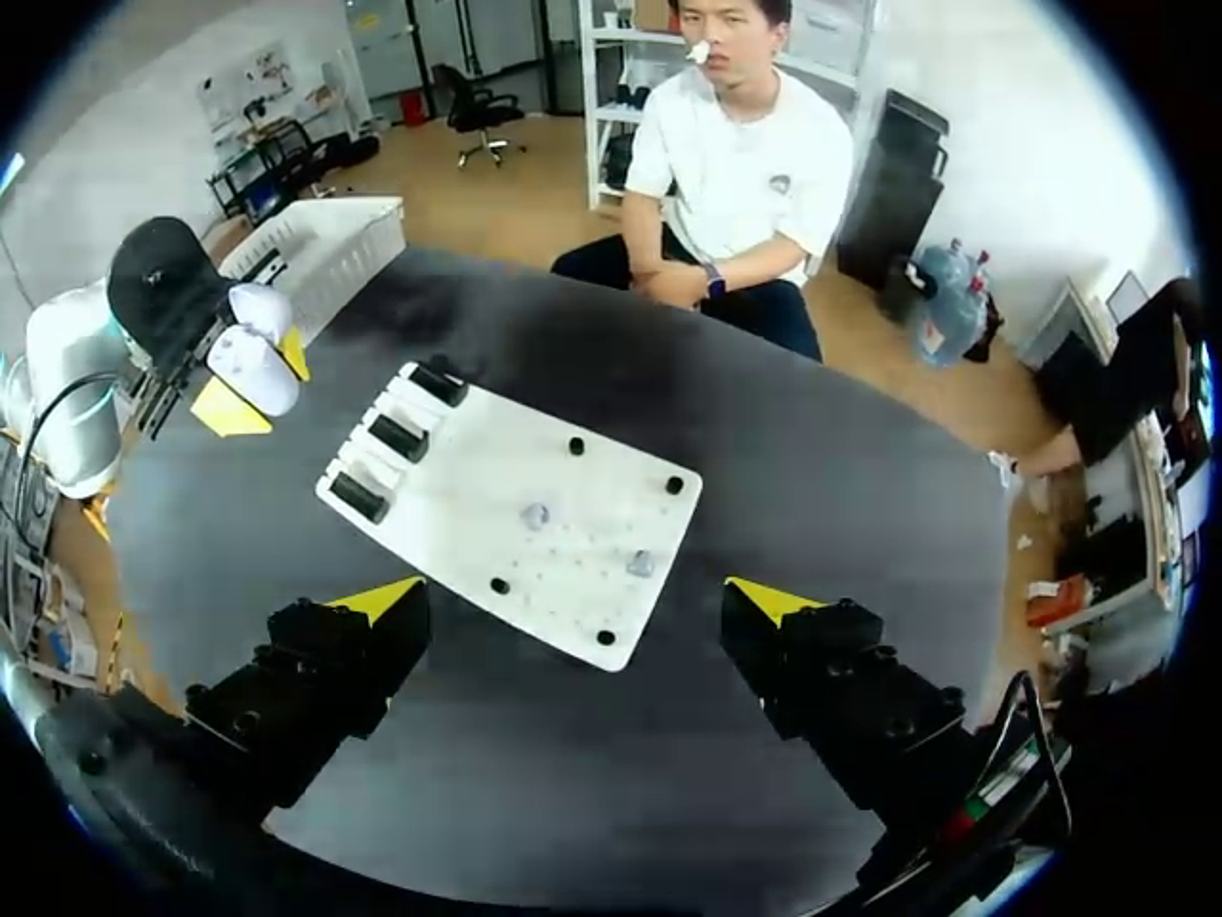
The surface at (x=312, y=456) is 0.0 in above the work surface.
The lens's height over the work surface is 11.3 in.
